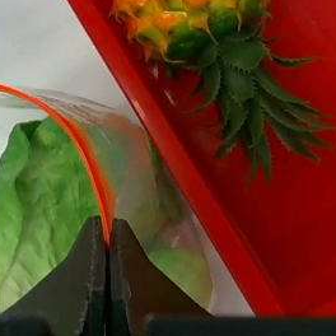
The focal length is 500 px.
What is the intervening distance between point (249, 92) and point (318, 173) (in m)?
0.095

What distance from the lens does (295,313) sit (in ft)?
0.896

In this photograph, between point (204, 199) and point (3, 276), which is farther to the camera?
point (204, 199)

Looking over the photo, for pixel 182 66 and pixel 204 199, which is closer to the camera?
pixel 204 199

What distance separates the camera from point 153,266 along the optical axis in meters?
0.105

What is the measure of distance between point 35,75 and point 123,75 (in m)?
0.121

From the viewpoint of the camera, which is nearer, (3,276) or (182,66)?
(3,276)

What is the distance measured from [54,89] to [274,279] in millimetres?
214

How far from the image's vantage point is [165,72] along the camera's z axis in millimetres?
335

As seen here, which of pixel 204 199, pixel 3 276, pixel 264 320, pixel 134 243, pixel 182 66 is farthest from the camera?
pixel 182 66

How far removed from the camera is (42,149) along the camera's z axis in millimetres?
267

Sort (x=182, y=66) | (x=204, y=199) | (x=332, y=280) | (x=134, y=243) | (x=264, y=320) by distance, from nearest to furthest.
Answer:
(x=264, y=320), (x=134, y=243), (x=204, y=199), (x=332, y=280), (x=182, y=66)

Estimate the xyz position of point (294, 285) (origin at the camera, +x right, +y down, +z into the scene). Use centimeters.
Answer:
(8.1, 7.6, 33.5)

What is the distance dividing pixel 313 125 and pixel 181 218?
0.101 meters

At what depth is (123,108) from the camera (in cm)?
37.6

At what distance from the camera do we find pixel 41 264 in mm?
252

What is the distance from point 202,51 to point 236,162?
0.086 metres

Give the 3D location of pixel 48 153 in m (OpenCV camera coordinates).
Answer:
(-0.065, -0.008, 0.267)

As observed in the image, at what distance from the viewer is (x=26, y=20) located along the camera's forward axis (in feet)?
1.309

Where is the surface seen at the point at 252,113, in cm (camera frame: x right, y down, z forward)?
(4.7, -3.1, 29.1)

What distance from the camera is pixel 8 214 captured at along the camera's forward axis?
258 mm

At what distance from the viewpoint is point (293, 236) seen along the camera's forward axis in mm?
345

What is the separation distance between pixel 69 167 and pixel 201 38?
0.111m
